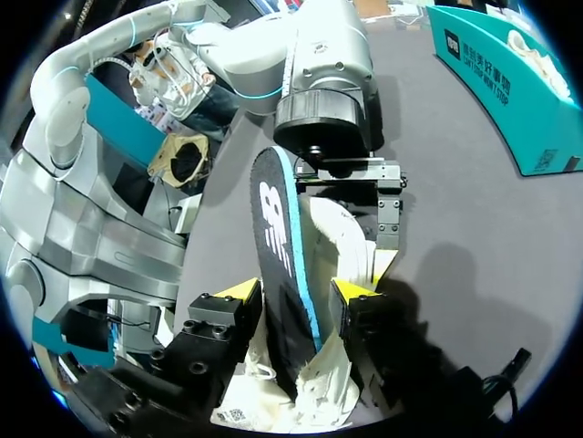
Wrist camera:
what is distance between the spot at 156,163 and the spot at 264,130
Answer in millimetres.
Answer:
1897 millimetres
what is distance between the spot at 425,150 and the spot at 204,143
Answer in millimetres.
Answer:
1899 millimetres
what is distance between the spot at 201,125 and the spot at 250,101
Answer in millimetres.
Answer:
1104 millimetres
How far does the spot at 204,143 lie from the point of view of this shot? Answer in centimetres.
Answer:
167.0 centimetres
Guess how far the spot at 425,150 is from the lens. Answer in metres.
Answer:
0.207 metres
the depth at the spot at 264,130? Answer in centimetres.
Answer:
41.7 centimetres
